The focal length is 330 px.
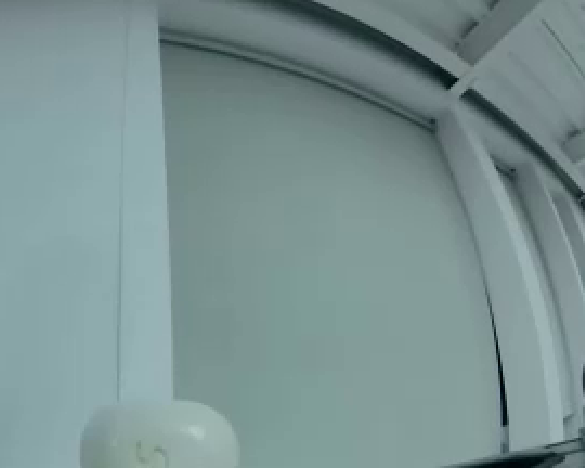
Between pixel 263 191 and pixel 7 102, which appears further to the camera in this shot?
pixel 263 191

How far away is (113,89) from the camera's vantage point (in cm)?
80.1

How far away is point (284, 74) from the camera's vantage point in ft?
5.246

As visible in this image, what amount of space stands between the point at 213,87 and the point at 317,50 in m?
0.627

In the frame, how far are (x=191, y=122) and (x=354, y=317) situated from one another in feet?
2.728

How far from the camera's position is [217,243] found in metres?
0.911

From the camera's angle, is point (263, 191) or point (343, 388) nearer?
point (343, 388)

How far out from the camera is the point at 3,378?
0.349 meters

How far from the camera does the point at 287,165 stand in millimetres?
1243

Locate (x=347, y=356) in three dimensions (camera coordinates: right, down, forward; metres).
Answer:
(0.180, 0.353, 0.977)

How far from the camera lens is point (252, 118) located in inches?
50.85

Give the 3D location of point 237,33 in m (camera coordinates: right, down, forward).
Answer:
(-0.182, -0.896, 1.445)

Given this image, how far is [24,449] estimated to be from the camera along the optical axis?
31.3cm

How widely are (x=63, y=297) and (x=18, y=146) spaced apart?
397 millimetres

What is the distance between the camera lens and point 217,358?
74.1 centimetres

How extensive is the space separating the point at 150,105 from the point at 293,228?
1.833 feet

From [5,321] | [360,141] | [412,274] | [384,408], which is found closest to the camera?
[5,321]

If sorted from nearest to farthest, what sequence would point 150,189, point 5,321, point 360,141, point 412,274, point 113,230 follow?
point 5,321 → point 113,230 → point 150,189 → point 412,274 → point 360,141

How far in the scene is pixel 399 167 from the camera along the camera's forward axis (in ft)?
5.585

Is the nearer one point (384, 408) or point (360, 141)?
point (384, 408)

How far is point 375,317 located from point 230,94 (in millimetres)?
974

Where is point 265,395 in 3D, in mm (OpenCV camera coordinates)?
(-48, 397, 764)

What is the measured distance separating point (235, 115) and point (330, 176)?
416 mm
